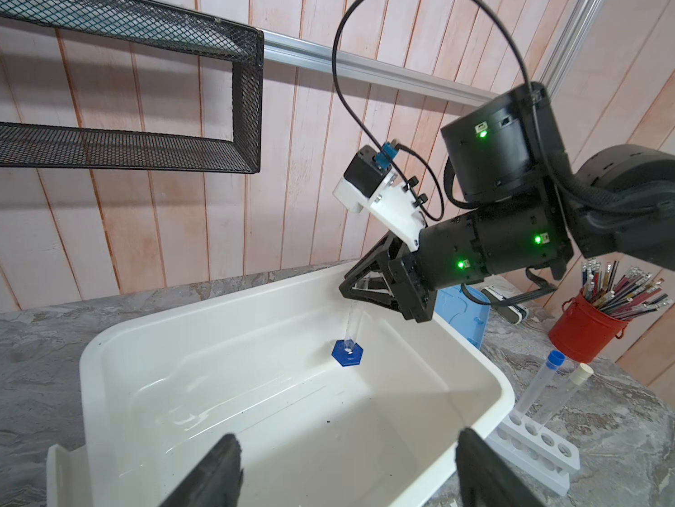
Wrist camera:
If the small blue-based cylinder at (347,353) were stacked directly on top of the blue-capped tube at (542,384), which way would the small blue-based cylinder at (347,353) have to shift sideways in the image: left or right?
(A) left (B) right
Answer:
(B) right
If the small blue-based cylinder at (347,353) rolls and bumps the blue-capped tube at (542,384), does the blue-capped tube at (542,384) get pushed left or right as the camera sees it?
(A) right (B) left
Answer:
(A) right
